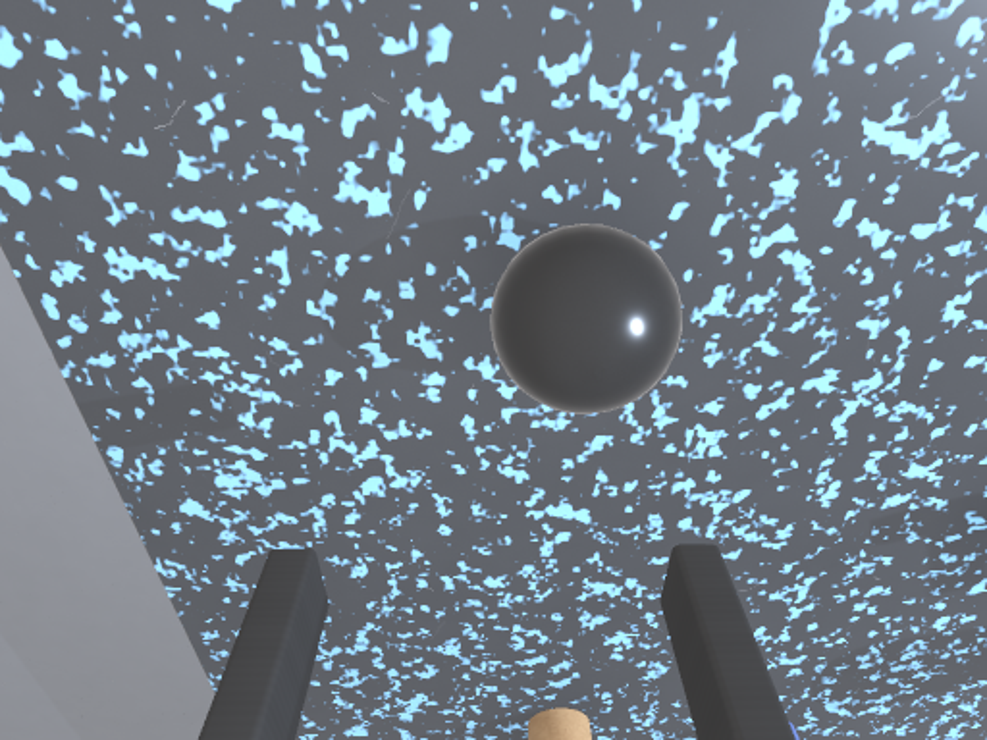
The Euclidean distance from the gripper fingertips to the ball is 67 mm.
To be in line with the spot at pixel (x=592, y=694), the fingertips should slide 58 mm right.
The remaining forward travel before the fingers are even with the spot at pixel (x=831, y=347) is 104 mm.
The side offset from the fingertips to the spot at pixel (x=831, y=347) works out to 126 mm right.
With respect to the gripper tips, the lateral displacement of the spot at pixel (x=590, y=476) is 42 mm right.
